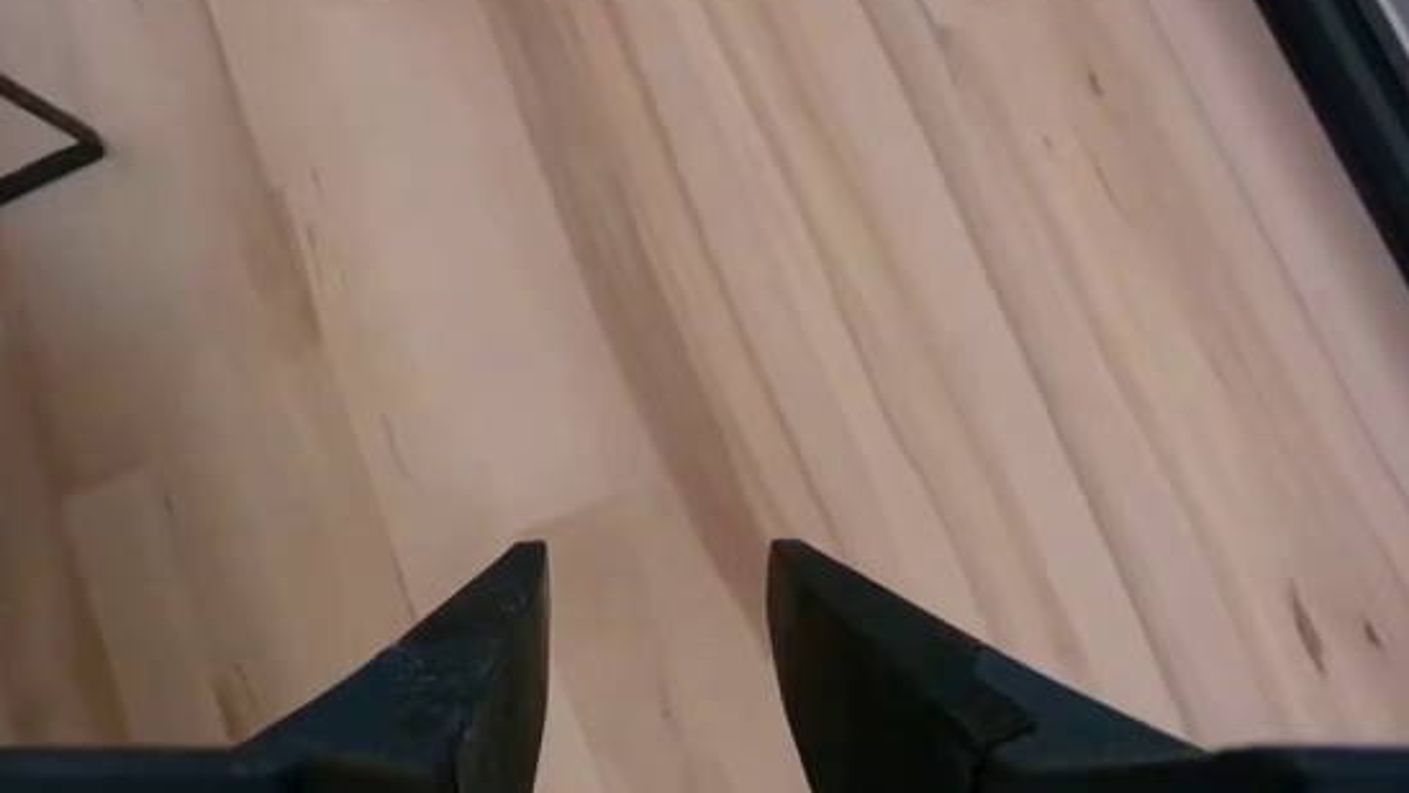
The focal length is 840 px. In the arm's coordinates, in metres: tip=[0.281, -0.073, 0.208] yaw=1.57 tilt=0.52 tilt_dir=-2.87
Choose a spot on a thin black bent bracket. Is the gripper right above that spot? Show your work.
Thin black bent bracket: at (57, 165)
Spot straight below the gripper: (704, 559)
Error right in the image ~ -0.288 m
Error up in the image ~ 0.174 m
Image right, in the arm's axes = (cos(yaw), sin(yaw)) = (cos(1.57), sin(1.57)) = (0.001, 1.000)
Image up, in the arm's axes = (-sin(yaw), cos(yaw)) = (-1.000, 0.001)
Move = error right * image right + error up * image up = -0.288 * (0.001, 1.000) + 0.174 * (-1.000, 0.001) = (-0.174, -0.288) m
Goal = tip + move = (0.281, -0.073) + (-0.174, -0.288) = (0.107, -0.361) m
Length of the move = sqrt((-0.174)**2 + (-0.288)**2) = 0.336 m
Lined up (within 0.02 m)? 0.336 >= 0.02, so no
